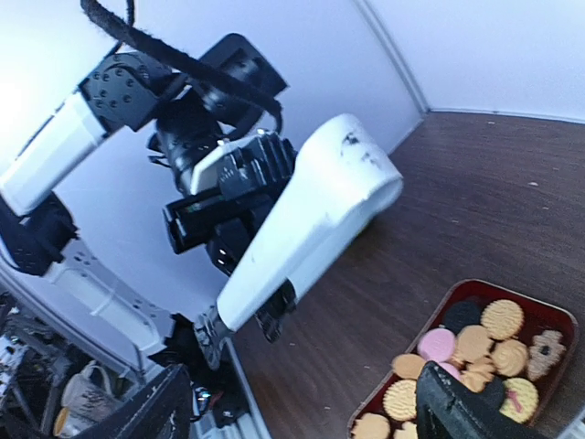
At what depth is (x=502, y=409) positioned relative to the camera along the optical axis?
210mm

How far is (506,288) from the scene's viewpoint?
0.307 meters

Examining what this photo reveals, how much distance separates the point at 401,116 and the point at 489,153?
30.8cm

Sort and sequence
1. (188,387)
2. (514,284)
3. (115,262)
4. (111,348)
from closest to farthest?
(188,387), (514,284), (115,262), (111,348)

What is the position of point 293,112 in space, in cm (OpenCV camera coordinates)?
(-0.7, -22.4, 63.6)

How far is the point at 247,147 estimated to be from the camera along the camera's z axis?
6.29 inches

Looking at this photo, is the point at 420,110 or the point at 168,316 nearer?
the point at 168,316

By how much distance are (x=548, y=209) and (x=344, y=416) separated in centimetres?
38.4

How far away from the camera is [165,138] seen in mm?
256

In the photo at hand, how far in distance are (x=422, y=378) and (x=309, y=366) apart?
36.4 cm

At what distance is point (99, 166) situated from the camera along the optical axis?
1.677 feet

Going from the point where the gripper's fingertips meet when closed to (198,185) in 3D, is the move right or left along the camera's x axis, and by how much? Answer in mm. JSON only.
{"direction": "left", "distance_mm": 75}

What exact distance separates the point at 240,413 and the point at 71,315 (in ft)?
1.509

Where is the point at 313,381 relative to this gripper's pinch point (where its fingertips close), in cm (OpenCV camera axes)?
(2.2, 17.2, 29.4)

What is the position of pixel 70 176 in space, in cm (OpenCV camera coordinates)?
(-44.1, -7.9, 49.1)

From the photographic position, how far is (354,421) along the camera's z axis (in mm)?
293

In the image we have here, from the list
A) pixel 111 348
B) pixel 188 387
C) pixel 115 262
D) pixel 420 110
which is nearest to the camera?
pixel 188 387

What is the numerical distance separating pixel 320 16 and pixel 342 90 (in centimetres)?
18.2

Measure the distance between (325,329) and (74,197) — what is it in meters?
0.530

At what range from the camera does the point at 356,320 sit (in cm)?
42.4

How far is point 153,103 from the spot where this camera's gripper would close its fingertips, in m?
0.229

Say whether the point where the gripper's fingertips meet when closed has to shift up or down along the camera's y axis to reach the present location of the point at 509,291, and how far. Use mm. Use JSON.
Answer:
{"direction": "down", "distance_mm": 28}

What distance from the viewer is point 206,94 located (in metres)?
0.248

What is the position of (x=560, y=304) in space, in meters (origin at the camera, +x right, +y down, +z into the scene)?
(0.290, 0.095, 0.245)

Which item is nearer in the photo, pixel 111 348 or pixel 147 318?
pixel 147 318

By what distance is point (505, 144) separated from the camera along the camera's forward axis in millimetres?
465
